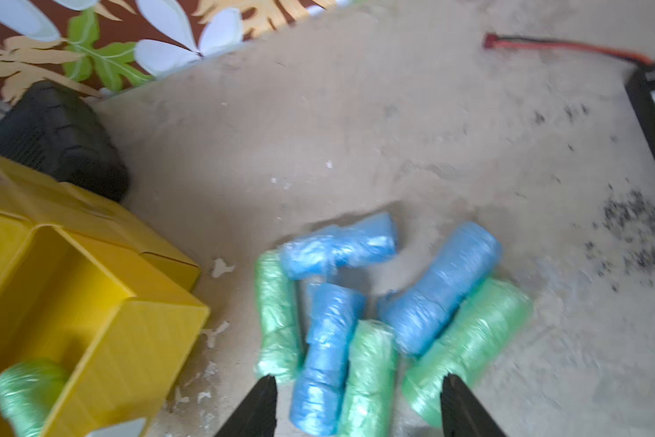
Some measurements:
> Camera-to-green roll seen at (494, 310) range?
201mm from the camera.
> Is the green roll seen at (494, 310) rightward of where the gripper currently is? Reply YES or NO.
YES
